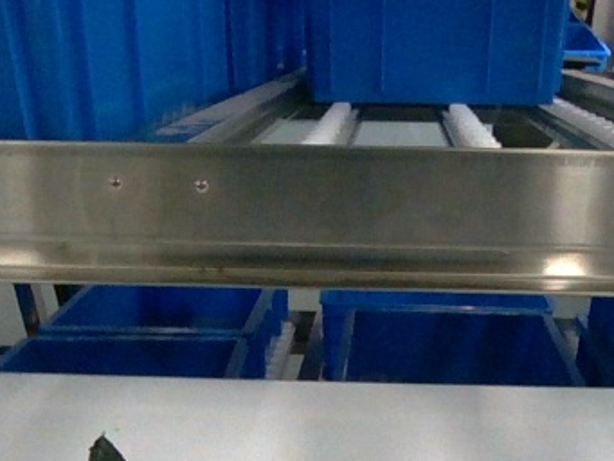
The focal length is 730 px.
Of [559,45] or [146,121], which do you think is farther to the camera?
[559,45]

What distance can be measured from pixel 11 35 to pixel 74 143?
0.07m

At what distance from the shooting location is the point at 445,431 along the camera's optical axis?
49.5 cm

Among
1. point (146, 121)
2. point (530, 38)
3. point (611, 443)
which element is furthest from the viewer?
point (530, 38)

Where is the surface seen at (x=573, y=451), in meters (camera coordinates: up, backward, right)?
(-0.151, -0.471, 0.183)

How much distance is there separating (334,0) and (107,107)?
1.511ft

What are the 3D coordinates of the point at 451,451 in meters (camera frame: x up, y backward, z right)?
(-0.150, -0.476, 0.098)

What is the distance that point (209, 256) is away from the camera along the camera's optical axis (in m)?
0.51

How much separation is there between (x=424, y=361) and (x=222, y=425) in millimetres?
788

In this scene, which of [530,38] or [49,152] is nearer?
[49,152]

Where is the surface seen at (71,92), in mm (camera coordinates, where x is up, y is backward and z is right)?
(90, -513, -155)

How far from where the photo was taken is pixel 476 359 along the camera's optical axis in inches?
48.97

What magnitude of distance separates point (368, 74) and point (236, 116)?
337mm

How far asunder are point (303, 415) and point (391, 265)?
4.98 inches

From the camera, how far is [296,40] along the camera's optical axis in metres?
1.17

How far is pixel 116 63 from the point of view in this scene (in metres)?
0.58

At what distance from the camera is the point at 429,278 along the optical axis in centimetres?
50.8

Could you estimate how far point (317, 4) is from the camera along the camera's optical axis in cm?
94.4

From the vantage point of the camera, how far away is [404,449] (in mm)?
481

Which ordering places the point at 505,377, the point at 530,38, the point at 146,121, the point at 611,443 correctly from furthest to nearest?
1. the point at 505,377
2. the point at 530,38
3. the point at 146,121
4. the point at 611,443

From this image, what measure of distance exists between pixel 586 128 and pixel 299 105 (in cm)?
36.0

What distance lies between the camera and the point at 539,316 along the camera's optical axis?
1.21 m

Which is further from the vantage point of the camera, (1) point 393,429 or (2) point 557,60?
(2) point 557,60
